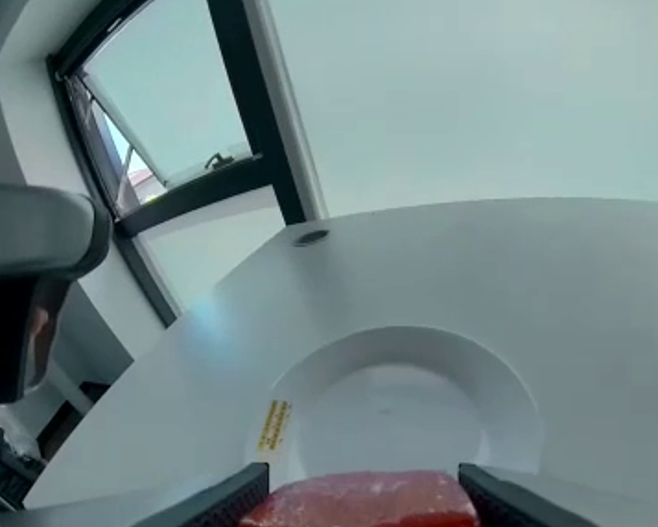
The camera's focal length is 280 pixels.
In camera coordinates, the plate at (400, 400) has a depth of 14 cm.
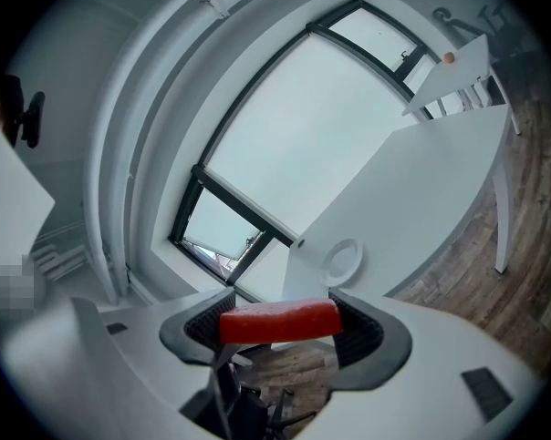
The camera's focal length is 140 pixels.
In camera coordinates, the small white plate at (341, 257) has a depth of 36 cm.
